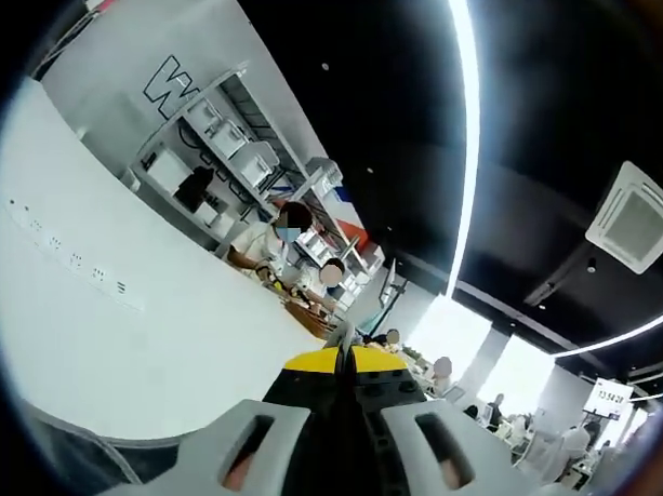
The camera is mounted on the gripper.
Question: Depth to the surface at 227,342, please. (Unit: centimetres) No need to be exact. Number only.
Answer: 36

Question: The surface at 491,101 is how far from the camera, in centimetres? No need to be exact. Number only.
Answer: 131

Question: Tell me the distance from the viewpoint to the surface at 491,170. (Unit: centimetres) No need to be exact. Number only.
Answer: 194

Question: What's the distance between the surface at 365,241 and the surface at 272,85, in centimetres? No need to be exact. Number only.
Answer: 350

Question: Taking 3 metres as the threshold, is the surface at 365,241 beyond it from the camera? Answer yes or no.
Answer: yes

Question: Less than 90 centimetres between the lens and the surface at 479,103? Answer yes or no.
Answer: no

